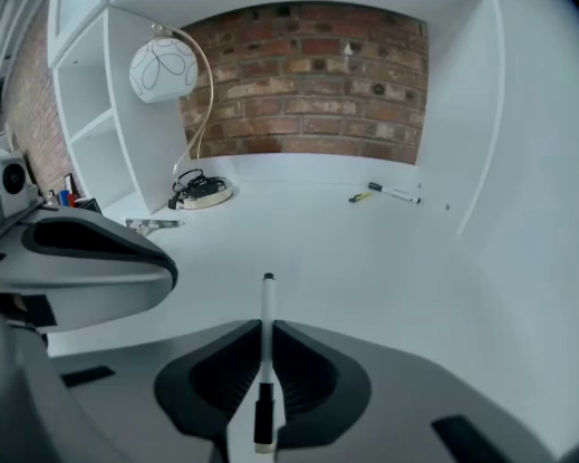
[request] What is the distance between the camera and point <345, 222> in centimeters?
[reply] Its depth is about 30.5 centimeters.
[request] What is the distance between the camera and point <160, 296> in centimeters?
[reply] Its depth is about 7.0 centimeters.
[request] What is the distance between the camera and point <334, 220> in centimeters?
[reply] Its depth is about 31.0 centimeters.
[request] What is the distance between the camera and point <131, 160> in centimeters?
[reply] Its depth is about 25.1 centimeters.
[request] What is the distance between the camera and point <150, 247> in centimeters?
[reply] Its depth is about 8.0 centimeters.
[request] What is the distance between the camera and point <242, 163> in centimeters?
[reply] Its depth is about 46.9 centimeters.
